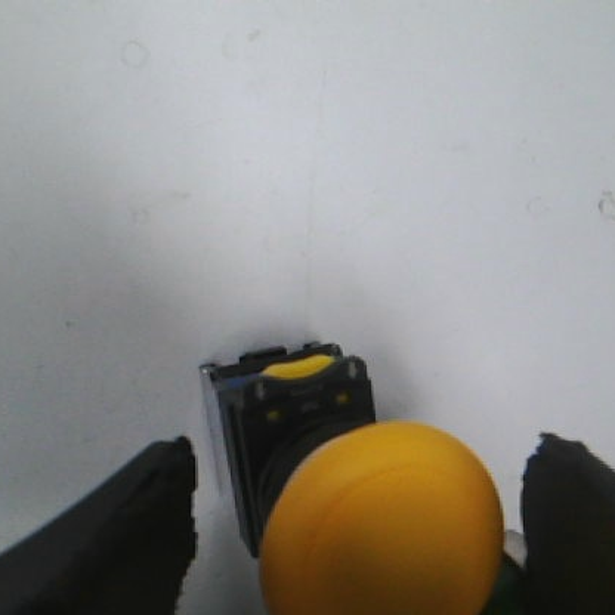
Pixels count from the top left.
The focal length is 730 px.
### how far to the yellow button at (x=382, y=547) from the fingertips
My estimate: 1.1 cm.

